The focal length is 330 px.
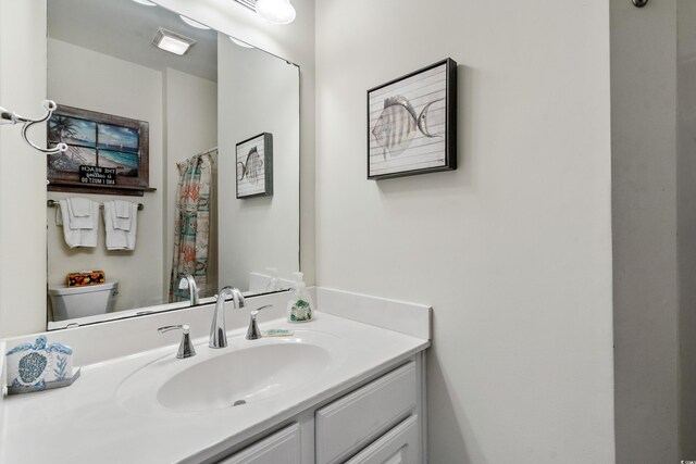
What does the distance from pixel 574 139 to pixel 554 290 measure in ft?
1.23

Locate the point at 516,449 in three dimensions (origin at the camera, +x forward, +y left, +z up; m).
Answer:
(0.91, -0.46, -0.59)

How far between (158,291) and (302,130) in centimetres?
86

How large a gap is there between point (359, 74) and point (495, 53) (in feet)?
1.75

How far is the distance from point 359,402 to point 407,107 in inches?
35.6

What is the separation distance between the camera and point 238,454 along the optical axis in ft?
2.04

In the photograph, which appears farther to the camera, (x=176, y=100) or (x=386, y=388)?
(x=176, y=100)

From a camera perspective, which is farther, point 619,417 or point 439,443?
point 439,443

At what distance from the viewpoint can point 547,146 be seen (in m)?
0.85

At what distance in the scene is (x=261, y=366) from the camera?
1.07m

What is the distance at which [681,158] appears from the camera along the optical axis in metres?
0.73

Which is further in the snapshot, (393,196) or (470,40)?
(393,196)

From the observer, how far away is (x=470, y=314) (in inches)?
39.3

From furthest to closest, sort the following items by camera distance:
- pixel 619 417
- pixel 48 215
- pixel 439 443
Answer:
1. pixel 439 443
2. pixel 48 215
3. pixel 619 417

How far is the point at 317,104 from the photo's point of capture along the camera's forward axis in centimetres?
150

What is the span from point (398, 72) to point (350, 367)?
98cm

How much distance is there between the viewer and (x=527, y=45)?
0.88m

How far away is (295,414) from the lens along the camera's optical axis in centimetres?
71

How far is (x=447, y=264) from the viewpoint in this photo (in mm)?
1048

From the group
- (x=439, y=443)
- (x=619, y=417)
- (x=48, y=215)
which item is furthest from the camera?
(x=439, y=443)

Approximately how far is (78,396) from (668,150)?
140cm

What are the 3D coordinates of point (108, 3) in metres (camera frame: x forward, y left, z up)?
(1.00, 0.72, 0.68)

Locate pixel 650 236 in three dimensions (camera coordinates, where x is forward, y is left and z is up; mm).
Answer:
(729, -662, -10)
